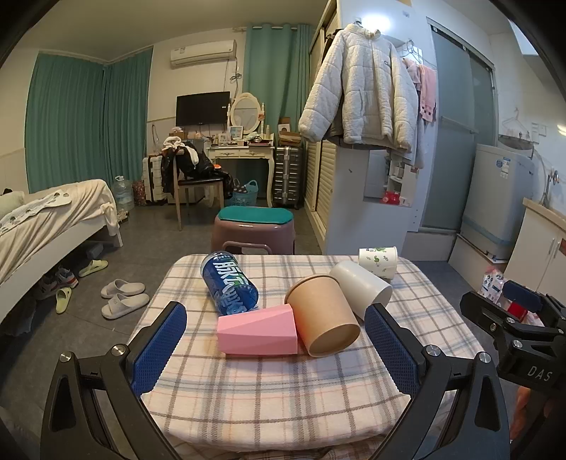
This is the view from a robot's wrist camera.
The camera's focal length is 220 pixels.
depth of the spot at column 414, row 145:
1.04 meters
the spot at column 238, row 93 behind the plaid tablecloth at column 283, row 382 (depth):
2.03 meters
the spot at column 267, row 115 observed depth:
2.36 meters
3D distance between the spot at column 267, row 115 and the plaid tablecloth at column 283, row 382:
2.76 meters
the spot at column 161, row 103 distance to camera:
2.28 meters
